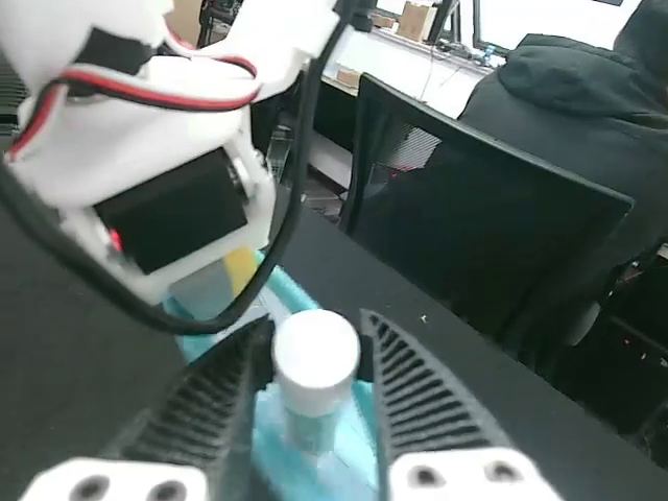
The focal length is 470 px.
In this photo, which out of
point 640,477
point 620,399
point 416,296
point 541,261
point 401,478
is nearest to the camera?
point 401,478

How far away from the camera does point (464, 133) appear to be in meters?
0.604

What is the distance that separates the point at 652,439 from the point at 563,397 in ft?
3.561

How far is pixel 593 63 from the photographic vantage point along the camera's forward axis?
64.2 centimetres

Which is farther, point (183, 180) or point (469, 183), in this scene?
point (469, 183)

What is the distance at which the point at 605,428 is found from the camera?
410mm

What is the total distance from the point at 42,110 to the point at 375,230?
70.4 centimetres

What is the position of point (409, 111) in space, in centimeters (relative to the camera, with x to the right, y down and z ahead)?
(11.1, -18.4, 64.6)

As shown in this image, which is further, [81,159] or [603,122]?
[603,122]

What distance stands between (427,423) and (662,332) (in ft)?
4.576

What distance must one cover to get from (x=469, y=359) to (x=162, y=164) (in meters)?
0.398

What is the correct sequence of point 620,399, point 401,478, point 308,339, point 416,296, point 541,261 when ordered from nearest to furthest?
point 401,478 → point 308,339 → point 416,296 → point 541,261 → point 620,399

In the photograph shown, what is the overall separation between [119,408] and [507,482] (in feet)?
0.882

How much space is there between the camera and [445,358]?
1.377 ft

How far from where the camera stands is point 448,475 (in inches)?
2.84

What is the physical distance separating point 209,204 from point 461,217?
0.596 meters

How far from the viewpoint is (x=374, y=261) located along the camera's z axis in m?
0.526

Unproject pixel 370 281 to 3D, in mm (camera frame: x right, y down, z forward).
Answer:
(43, 36, 487)

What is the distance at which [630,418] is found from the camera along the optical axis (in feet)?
4.082

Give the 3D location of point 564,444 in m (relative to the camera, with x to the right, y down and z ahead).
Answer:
(0.187, 0.157, 0.376)

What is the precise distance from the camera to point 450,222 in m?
0.666

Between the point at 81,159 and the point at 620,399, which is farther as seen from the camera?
the point at 620,399

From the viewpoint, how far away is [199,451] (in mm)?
79
